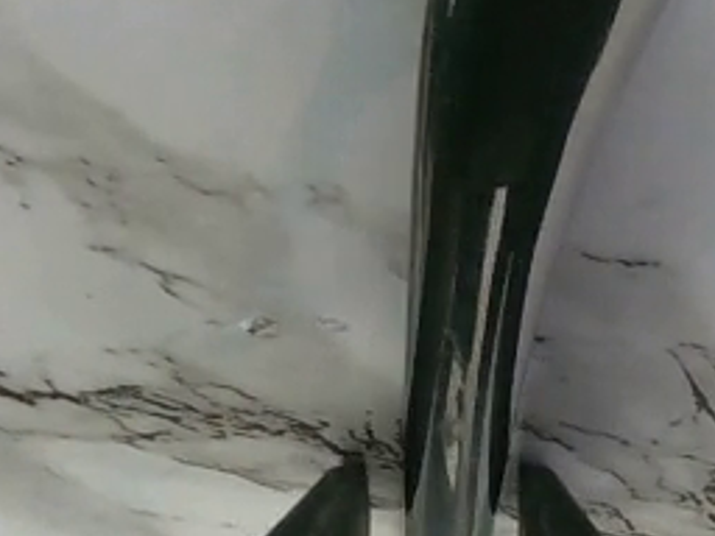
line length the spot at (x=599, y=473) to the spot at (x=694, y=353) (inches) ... 1.0
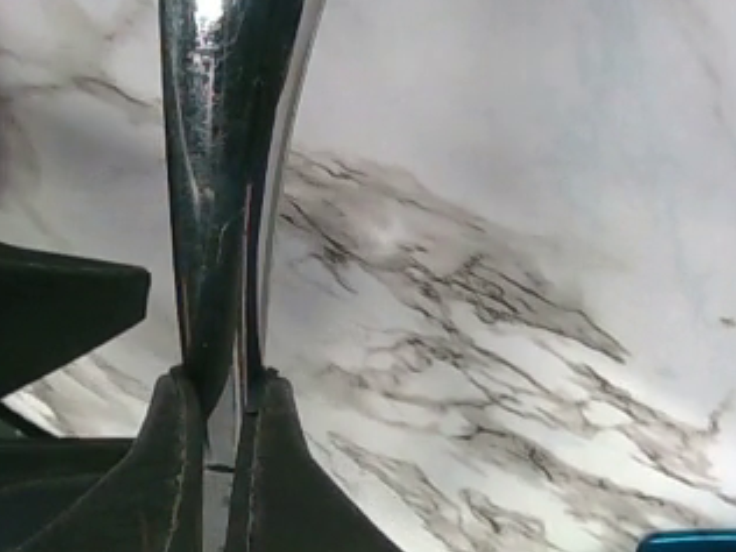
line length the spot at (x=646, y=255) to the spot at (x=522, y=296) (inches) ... 1.2
